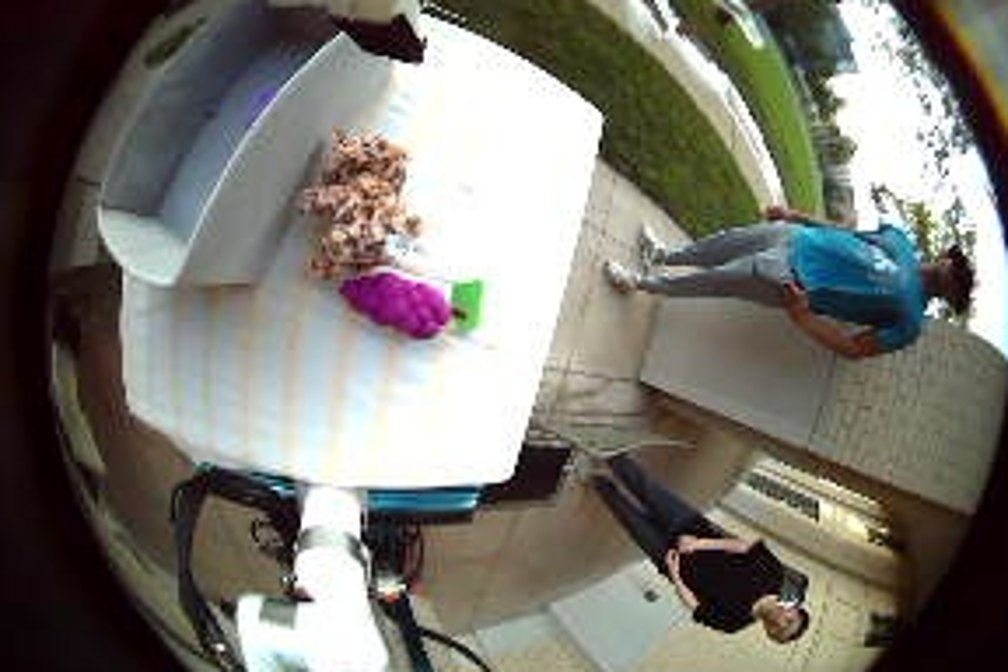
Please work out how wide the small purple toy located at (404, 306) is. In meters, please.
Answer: 0.052 m.
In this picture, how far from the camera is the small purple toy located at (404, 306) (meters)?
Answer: 0.258 m.
